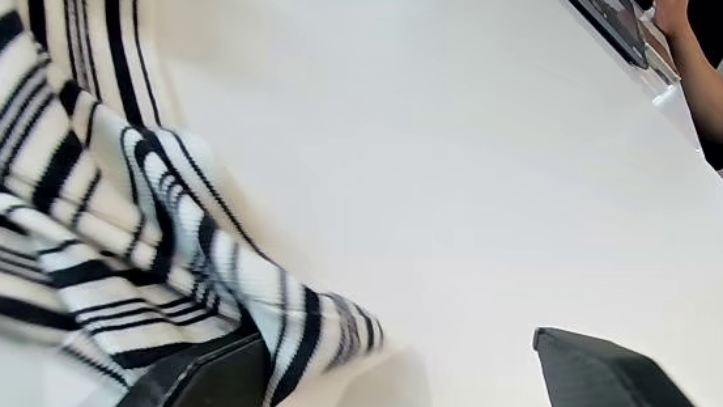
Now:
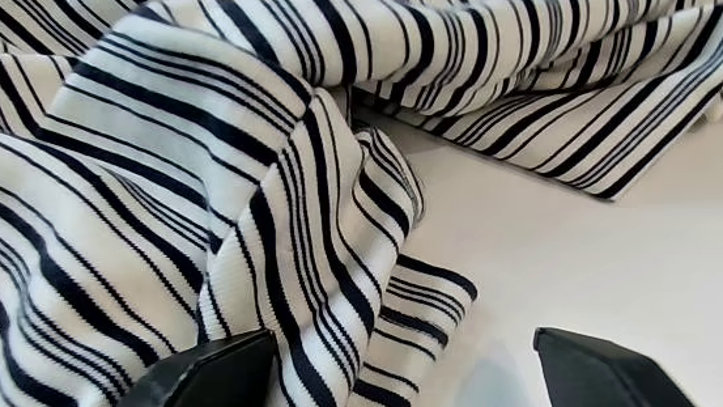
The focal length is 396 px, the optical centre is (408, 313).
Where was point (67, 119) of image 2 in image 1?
out of view
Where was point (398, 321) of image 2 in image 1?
moved
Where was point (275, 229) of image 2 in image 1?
moved
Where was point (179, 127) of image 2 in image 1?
out of view
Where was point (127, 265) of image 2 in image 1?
out of view
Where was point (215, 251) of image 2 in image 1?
moved
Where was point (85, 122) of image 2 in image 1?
out of view
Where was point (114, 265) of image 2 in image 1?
out of view
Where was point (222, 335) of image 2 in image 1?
moved
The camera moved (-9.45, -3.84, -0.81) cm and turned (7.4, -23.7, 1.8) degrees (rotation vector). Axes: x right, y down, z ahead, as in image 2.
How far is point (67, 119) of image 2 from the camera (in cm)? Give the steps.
Match in image 1: out of view, so can't triangulate
Estimated depth ~ 9.9 cm
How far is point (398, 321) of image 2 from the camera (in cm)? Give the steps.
Match in image 1: it moved, so can't triangulate
Estimated depth ~ 12.0 cm
